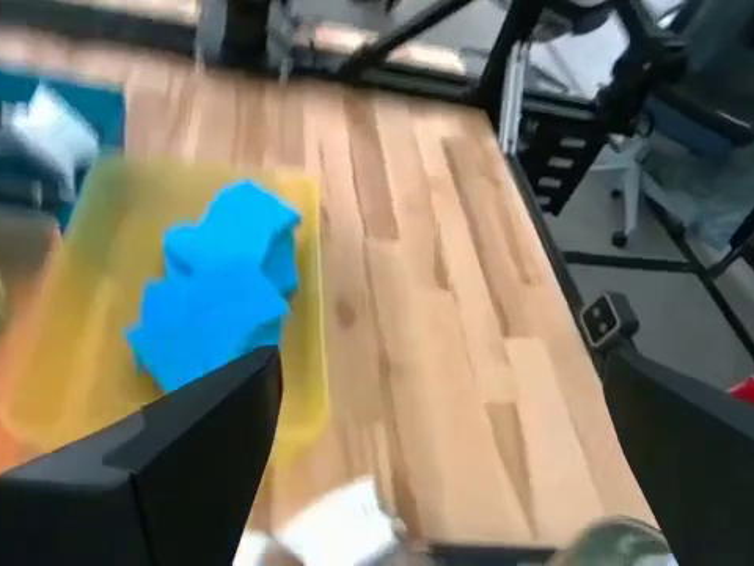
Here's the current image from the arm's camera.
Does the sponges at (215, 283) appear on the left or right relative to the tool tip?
Left.
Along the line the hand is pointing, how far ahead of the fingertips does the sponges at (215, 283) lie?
0.271 meters.
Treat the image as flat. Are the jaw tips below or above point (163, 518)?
Above.
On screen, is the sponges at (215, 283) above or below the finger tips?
Above.
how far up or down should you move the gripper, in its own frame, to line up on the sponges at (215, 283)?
Down: 0.076 meters.
